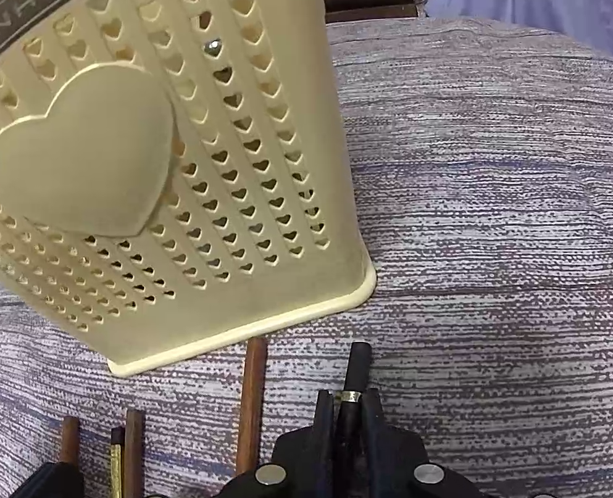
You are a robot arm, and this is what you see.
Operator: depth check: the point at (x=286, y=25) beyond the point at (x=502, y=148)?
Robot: No.
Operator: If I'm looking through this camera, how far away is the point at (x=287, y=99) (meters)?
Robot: 0.085
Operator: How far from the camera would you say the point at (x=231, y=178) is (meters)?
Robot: 0.101
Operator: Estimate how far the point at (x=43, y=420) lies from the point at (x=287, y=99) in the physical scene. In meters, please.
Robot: 0.195
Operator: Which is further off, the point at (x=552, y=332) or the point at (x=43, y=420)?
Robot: point at (x=43, y=420)
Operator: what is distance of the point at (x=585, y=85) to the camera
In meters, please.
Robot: 0.227
